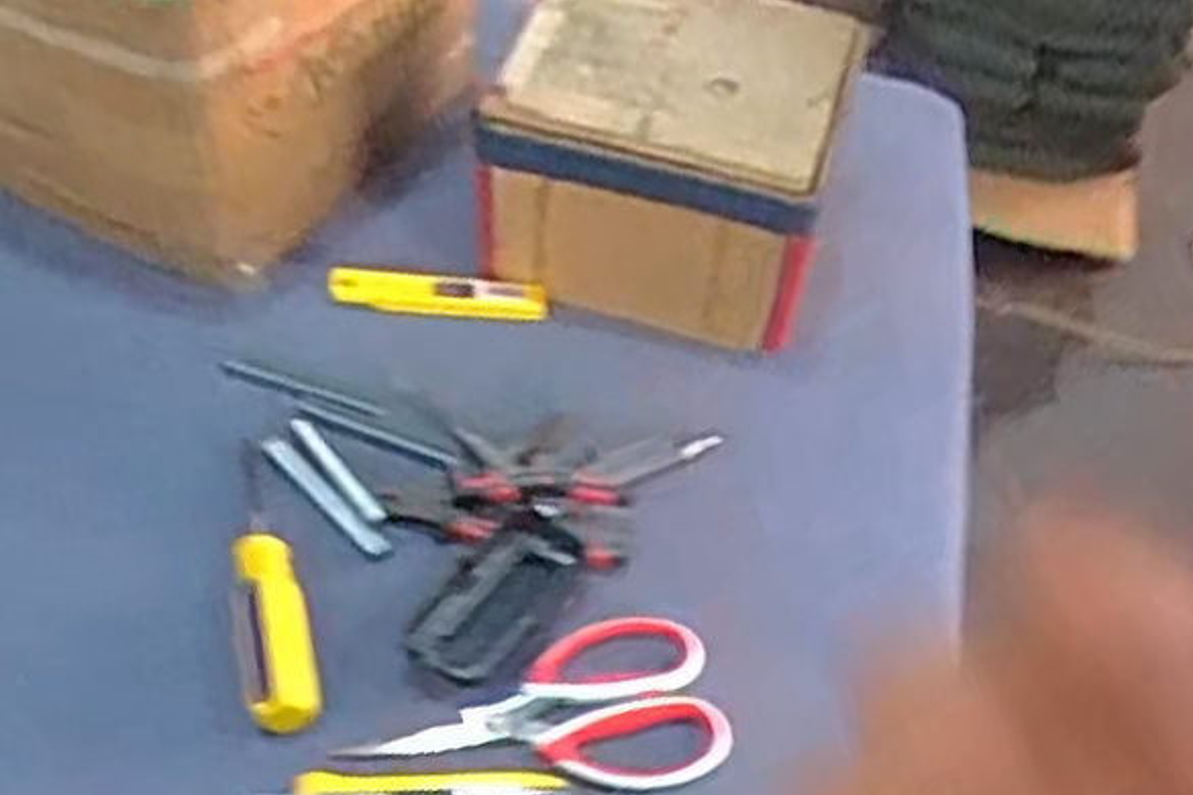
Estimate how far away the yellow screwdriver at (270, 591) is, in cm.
69.2
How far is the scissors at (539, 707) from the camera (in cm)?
66.9
